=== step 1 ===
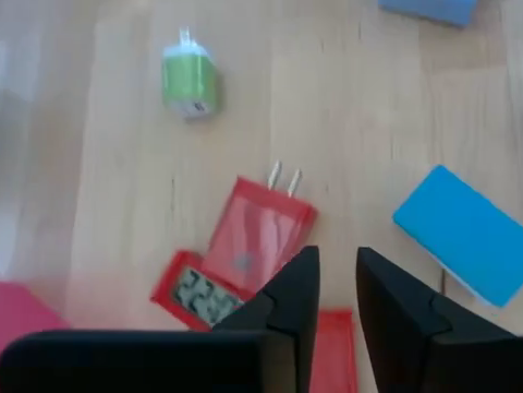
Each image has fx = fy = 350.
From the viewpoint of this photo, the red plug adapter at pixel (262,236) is 186mm away.
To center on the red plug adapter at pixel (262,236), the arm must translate left.
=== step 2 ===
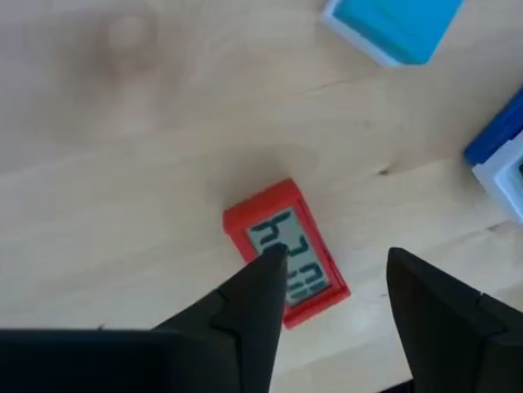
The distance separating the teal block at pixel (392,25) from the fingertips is 79mm.
